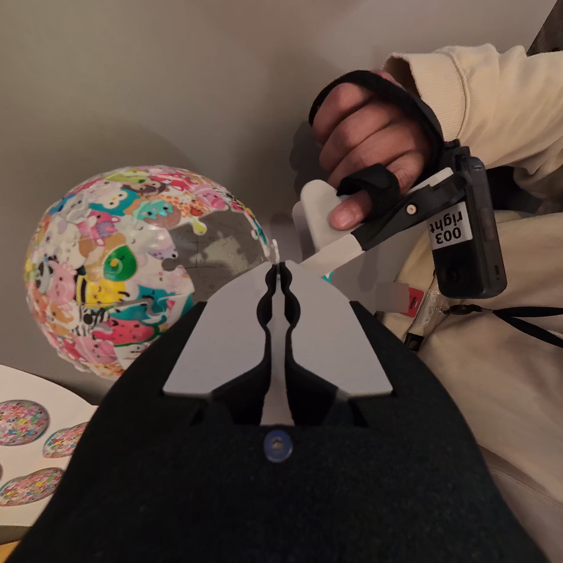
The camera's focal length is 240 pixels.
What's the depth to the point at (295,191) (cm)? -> 24.6 cm.
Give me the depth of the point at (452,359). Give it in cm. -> 39.3 cm.
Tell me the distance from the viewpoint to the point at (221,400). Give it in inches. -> 2.5 in.
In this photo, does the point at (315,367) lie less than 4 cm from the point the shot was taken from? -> No.
